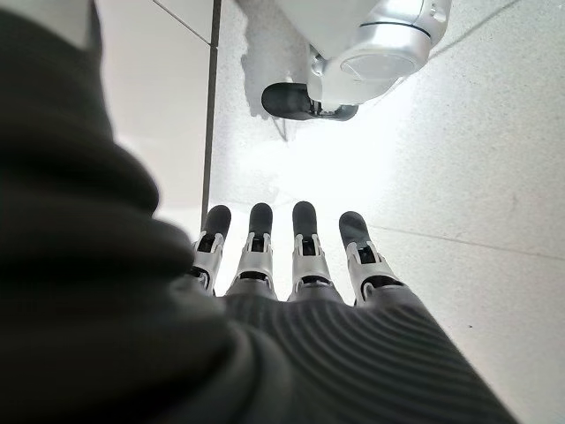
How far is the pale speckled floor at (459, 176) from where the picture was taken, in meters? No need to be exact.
0.47 m.
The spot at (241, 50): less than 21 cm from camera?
No.
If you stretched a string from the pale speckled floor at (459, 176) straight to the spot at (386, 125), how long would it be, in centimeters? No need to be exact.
16 cm.
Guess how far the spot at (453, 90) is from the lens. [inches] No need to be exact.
17 in.
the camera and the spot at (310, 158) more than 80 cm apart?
No.
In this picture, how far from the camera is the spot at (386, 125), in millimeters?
464 mm.
